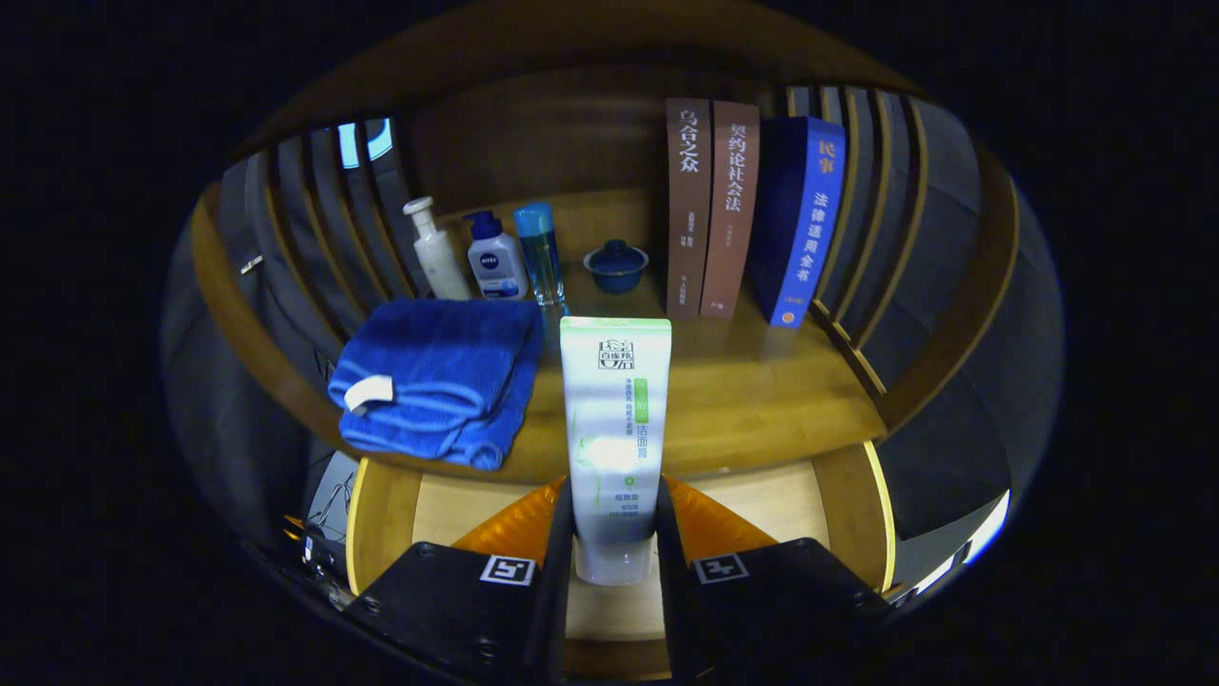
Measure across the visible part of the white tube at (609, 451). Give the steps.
Actual size ≈ 3.6 cm
Opposite edges: (569, 451), (662, 451)
Size in pixels = 662 - 569 = 93 px
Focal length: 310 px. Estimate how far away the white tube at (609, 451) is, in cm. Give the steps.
Depth = focal length × actual size / size in pixels = 310 × 3.6 / 93 = 12.0 cm
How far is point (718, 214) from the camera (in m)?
0.23
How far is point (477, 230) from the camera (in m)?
0.28
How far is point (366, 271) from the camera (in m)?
0.28
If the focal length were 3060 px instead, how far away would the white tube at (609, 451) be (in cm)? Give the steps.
Depth = focal length × actual size / size in pixels = 3060 × 3.6 / 93 = 118.5 cm
